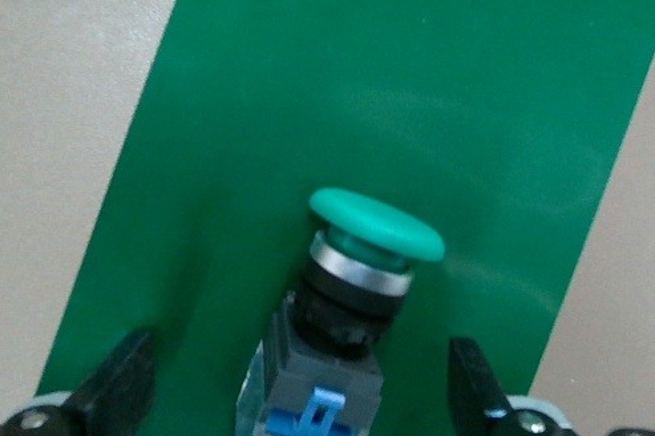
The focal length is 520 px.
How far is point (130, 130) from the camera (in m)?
0.14
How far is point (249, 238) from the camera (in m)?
0.15
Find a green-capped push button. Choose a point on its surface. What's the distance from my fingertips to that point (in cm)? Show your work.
Where the fingertips would meet: pixel (305, 351), depth ~ 16.4 cm
Green-capped push button: pixel (370, 231), depth ~ 13.1 cm
Forward = object depth - fingertip depth = 13.1 - 16.4 = -3.3 cm
Right of the fingertips ~ 1.9 cm
Down from the fingertips ~ -4.3 cm
Distance = sqrt(forward**2 + right**2 + down**2) = sqrt((-3.3)**2 + 1.9**2 + (-4.3)**2) = 5.7 cm
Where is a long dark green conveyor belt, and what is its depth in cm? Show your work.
Pixel: (417, 28)
Edges: (155, 62), (590, 223)
Size in the image = sqrt((590 - 155)**2 + (223 - 62)**2) = 464 px
Real size ~ 14.4 cm
Distance = focal length * real size / size in the image = 520 * 14.4 / 464 = 16.1 cm
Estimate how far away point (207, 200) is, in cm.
14.7
